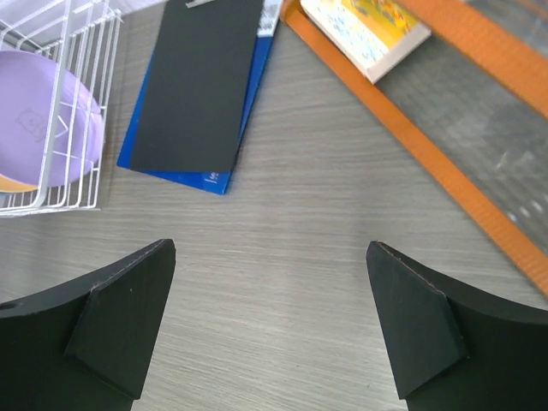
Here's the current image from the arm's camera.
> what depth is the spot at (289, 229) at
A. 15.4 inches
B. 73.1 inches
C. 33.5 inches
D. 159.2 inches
A. 15.4 inches
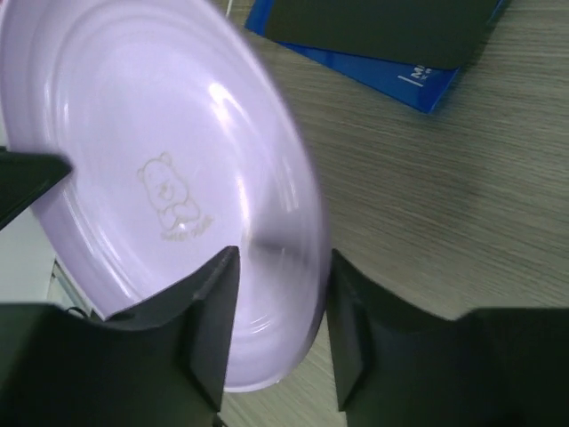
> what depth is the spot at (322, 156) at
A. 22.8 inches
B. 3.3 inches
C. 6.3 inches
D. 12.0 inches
D. 12.0 inches
